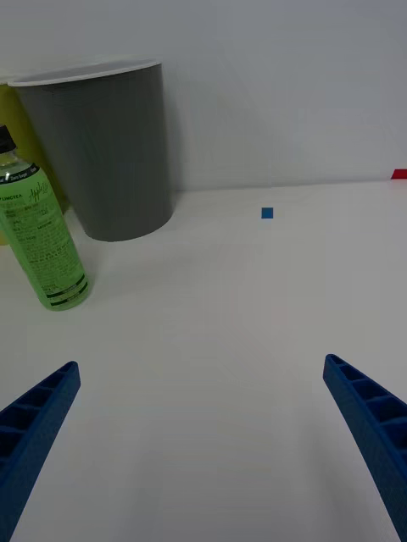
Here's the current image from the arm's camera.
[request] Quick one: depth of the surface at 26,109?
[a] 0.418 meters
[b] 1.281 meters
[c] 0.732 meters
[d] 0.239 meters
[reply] [a] 0.418 meters
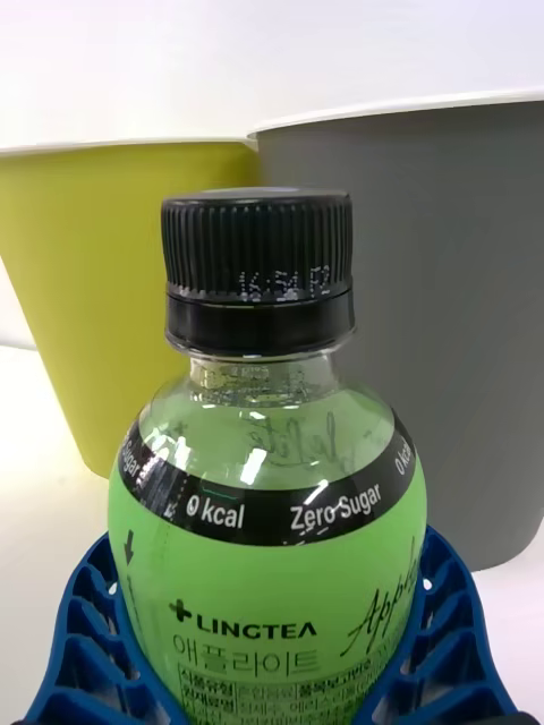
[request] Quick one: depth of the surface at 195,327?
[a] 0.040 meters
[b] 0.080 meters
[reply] [b] 0.080 meters
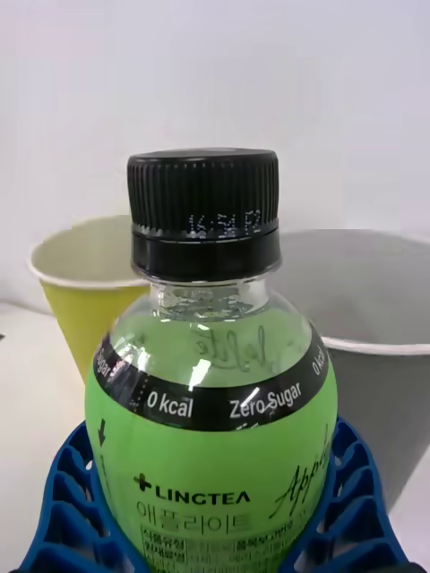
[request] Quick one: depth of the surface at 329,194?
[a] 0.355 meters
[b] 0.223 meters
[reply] [a] 0.355 meters
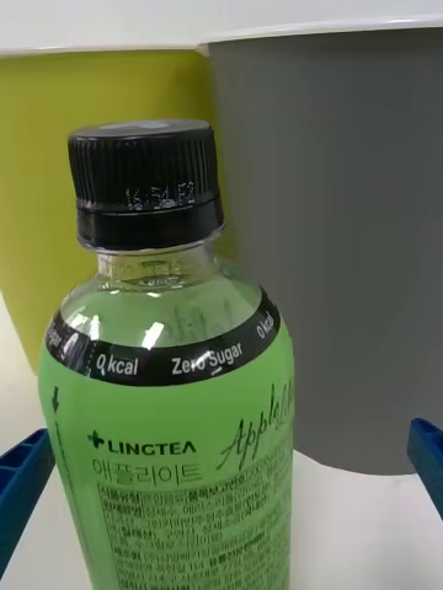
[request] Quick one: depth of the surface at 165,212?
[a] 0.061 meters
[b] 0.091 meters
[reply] [b] 0.091 meters
